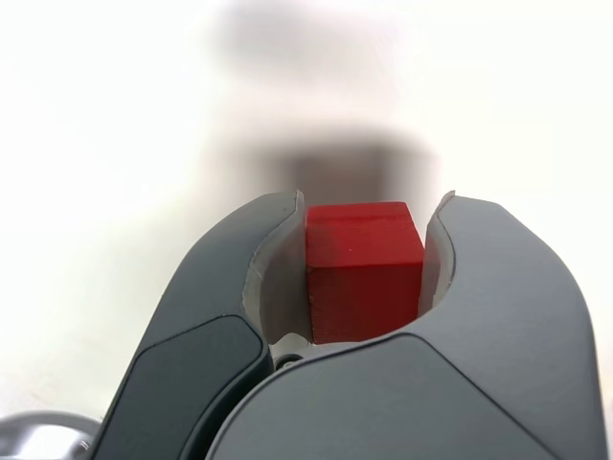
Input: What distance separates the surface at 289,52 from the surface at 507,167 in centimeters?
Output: A string stretched from the surface at 289,52 to the surface at 507,167 would measure 13.3 cm.
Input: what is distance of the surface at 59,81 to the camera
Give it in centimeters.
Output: In this image, the depth of the surface at 59,81 is roughly 16.5 cm.
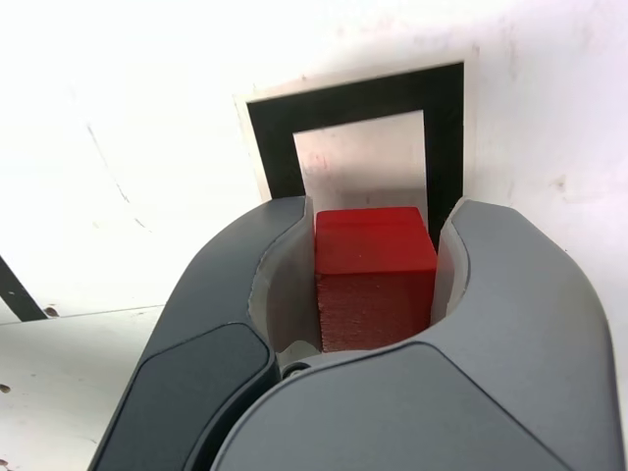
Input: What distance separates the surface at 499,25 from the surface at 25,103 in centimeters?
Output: A string stretched from the surface at 499,25 to the surface at 25,103 would measure 21.6 cm.
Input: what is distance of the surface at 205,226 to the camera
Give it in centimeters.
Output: In this image, the depth of the surface at 205,226 is roughly 21.1 cm.
